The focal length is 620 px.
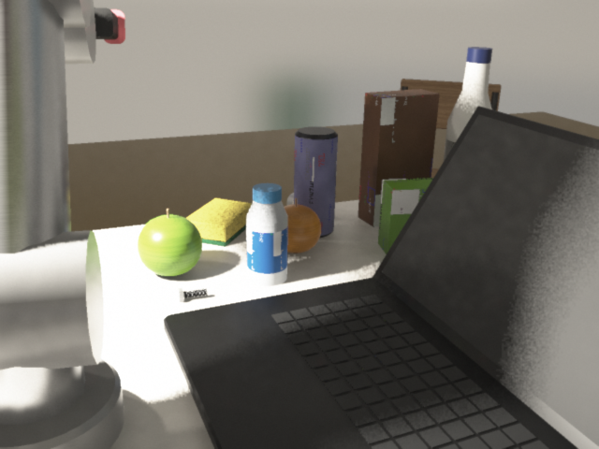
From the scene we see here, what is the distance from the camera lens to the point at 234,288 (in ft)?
2.148

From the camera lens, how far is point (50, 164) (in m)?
0.399

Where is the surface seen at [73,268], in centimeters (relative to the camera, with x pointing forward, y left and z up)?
(37.3, 13.6, -2.7)

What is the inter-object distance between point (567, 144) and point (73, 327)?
419 mm

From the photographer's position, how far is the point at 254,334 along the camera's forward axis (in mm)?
548

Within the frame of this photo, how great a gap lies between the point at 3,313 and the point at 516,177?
430mm

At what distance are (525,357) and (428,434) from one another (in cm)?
10.8

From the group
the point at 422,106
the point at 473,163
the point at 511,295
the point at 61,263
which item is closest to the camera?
the point at 61,263

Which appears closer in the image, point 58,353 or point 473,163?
point 58,353

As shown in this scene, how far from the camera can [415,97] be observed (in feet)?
2.574

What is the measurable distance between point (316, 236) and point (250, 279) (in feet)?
0.341

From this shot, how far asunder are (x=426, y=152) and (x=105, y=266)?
432mm

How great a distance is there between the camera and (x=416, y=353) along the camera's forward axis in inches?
20.61

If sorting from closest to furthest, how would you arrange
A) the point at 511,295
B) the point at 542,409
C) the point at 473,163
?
the point at 542,409
the point at 511,295
the point at 473,163

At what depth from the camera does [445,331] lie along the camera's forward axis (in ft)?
1.811

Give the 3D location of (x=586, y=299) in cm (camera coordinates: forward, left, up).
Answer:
(45.9, -21.3, -5.6)

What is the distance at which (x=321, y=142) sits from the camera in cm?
73.8

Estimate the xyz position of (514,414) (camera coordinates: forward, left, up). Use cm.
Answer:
(45.2, -15.7, -13.9)

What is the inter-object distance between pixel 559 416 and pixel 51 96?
0.414 m

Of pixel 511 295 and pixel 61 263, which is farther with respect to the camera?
pixel 511 295

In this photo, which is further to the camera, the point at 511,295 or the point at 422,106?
the point at 422,106

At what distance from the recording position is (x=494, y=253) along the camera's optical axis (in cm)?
54.3

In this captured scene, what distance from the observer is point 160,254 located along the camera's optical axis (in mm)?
643
